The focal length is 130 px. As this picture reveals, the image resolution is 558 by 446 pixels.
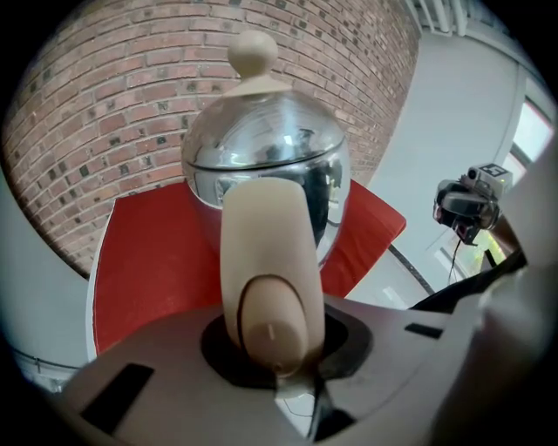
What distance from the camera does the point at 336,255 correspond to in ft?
1.071

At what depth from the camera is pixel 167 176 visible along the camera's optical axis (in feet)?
1.359

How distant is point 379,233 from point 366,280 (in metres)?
0.956

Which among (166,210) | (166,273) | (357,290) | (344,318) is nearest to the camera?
(344,318)

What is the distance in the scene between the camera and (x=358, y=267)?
0.304 metres

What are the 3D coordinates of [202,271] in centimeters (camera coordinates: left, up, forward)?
(16.2, -10.1, 24.4)

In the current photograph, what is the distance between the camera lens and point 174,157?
387 millimetres

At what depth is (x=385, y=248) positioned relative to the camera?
36.3 cm

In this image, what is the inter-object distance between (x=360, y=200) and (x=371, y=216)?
11.4 cm

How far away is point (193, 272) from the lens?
0.779ft

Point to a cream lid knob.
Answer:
(254,53)

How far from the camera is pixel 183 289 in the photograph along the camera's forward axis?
0.682 feet

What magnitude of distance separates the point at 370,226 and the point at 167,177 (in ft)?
2.672

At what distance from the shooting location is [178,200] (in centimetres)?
37.8

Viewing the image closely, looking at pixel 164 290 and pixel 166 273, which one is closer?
pixel 164 290

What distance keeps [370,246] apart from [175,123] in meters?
0.770

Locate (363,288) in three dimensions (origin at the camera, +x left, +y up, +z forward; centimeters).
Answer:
(-76.3, -60.1, 101.7)

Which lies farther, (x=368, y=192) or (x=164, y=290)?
(x=368, y=192)
